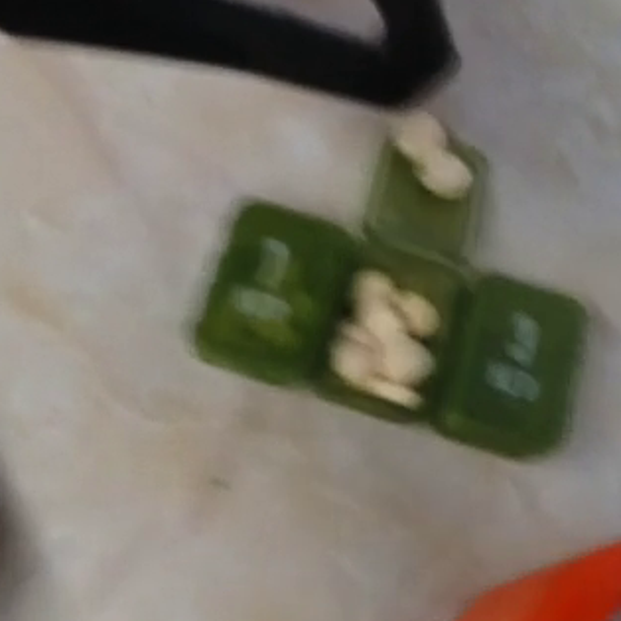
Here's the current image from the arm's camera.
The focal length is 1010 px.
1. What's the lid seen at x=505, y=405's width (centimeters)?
2.9 centimeters
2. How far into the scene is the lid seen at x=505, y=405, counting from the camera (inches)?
8.6 inches
